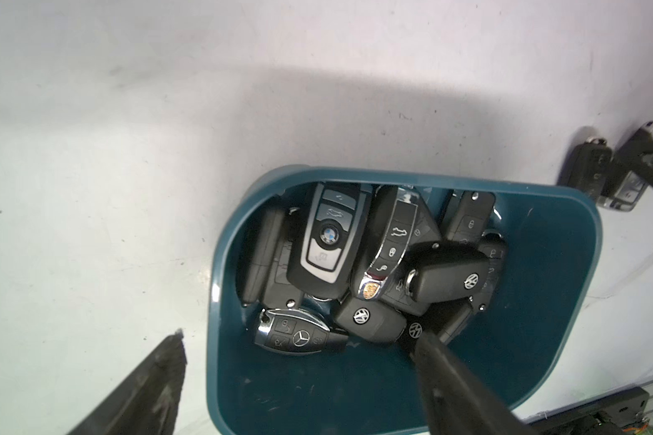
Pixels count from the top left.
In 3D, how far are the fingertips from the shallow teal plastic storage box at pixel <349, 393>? 13.8 centimeters
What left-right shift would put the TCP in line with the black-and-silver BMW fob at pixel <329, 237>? 2.3 centimeters to the right
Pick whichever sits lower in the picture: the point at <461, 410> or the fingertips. the point at <461, 410>
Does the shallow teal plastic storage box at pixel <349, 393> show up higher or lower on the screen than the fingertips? lower
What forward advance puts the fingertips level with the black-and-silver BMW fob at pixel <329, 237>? 7.1 centimeters
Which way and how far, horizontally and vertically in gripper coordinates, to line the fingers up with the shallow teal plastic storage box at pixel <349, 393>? 4.1 centimeters to the right, then 12.2 centimeters down
